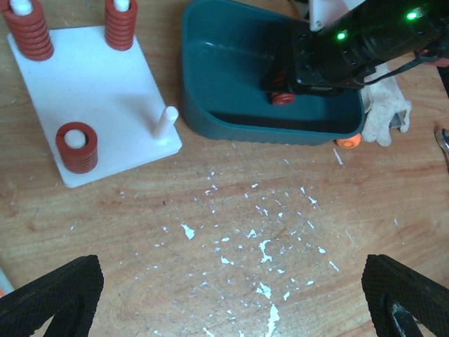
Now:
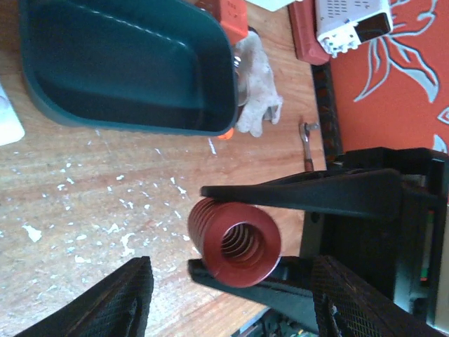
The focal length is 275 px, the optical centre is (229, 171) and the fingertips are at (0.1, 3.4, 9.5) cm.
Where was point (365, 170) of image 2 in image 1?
out of view
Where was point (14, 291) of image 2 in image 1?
[176, 281]
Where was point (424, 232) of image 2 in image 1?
out of view
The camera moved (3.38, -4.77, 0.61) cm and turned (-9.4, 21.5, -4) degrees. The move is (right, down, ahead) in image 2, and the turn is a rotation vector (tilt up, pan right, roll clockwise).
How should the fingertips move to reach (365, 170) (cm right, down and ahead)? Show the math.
Same point in image 1: out of view, so can't triangulate
Estimated depth ~ 13.0 cm
Right of the camera = (x - centre x) * depth / focal length = (365 - 229) * 13.0 / 275 = 6.4 cm
Down from the camera = (y - centre y) * depth / focal length = (170 - 171) * 13.0 / 275 = 0.0 cm
From the fingertips = (right, down, depth) - fingertips = (6.4, 0.0, 13.0) - (0.1, 3.4, 9.5) = (6.3, -3.4, 3.5) cm
Is that point where the fingertips would close? no
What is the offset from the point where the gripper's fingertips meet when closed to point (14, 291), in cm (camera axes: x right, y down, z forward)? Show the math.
Same point in image 1: (176, 281)
Lens distortion: small
Corrected for the turn = (176, 281) rotated by (9.4, -21.5, 4) degrees = (54, 236)
Shift in y = 236 - 291 = -55 px
Pixels from centre = 236 - 171 = 65 px
Depth = (focal length * move down - pixels from centre * move ahead) / shift = (275 * (-4.77) - 65 * 0.61) / (-55) = (-1311.75 - 39.65) / (-55) = -1351.4 / (-55) = 24.6 cm
Right of the camera ~ -19.6 cm
Down from the camera ~ 10.8 cm
From the fingertips = (right, down, depth) - fingertips = (-19.6, 10.8, 24.6) - (0.1, 3.4, 9.5) = (-19.7, 7.4, 15.1) cm
Is that point where the fingertips would close? no
